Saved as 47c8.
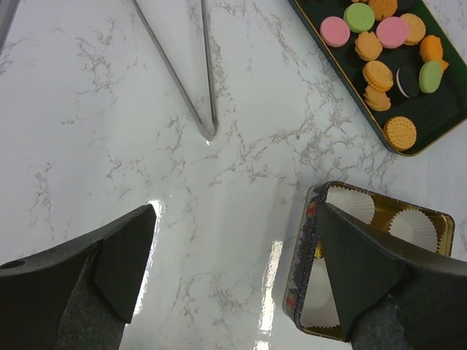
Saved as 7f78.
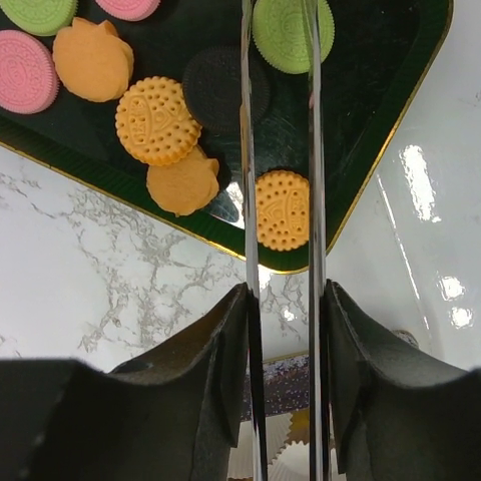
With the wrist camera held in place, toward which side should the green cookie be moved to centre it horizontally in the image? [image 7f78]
Right.

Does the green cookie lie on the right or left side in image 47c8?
Right.

